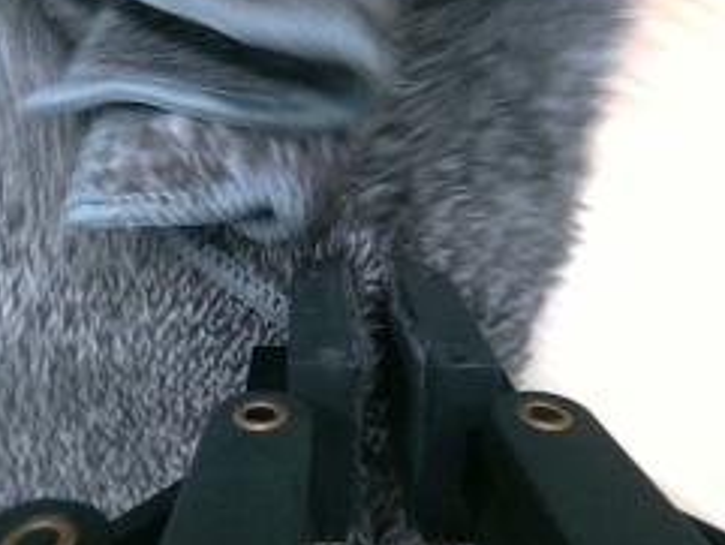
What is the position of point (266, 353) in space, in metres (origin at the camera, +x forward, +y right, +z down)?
(0.094, -0.014, 0.012)

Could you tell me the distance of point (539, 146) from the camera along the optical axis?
0.417 feet

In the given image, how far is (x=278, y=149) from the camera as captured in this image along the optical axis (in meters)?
0.110

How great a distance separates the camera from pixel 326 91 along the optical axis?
0.381 feet

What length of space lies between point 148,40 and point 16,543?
0.099 metres

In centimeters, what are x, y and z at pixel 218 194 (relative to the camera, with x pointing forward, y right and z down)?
(10.6, -2.4, -1.3)

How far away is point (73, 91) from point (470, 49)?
0.079 meters

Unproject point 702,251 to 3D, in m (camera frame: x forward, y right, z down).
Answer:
(0.137, 0.068, -0.004)

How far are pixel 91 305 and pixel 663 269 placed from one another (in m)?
0.110

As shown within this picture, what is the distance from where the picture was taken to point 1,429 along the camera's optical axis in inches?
4.06

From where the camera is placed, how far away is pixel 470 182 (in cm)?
12.3

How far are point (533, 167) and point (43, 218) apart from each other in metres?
0.092

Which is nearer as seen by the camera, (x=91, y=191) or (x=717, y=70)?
(x=91, y=191)

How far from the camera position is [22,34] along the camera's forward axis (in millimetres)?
128

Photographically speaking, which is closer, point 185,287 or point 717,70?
point 185,287

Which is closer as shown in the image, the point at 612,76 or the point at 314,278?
the point at 314,278

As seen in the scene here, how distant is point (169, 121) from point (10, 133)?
0.116 ft

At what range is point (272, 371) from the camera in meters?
0.089

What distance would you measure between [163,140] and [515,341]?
0.230 ft

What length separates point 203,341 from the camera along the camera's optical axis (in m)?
0.108

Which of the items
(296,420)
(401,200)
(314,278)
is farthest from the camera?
(401,200)

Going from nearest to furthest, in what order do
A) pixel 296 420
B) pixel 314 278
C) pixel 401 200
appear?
pixel 296 420 → pixel 314 278 → pixel 401 200

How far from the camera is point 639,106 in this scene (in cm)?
14.6
